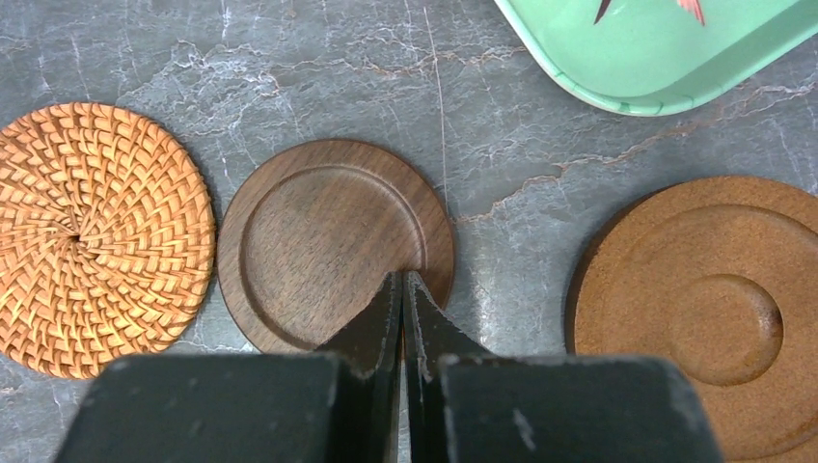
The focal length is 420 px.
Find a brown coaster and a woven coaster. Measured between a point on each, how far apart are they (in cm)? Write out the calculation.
Brown coaster: at (336, 219), depth ≈ 15.3 cm
Woven coaster: at (106, 216), depth ≈ 16.0 cm
Gap in the image plane ≈ 9.0 cm
Depth gap = 16.0 - 15.3 = 0.7 cm
Straight-line distance = √(gap in the image plane² + depth gap²) = √(9.0² + 0.7²) = 9.0 cm
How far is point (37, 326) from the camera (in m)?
0.16
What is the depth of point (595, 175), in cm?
15.8
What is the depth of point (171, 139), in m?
0.16
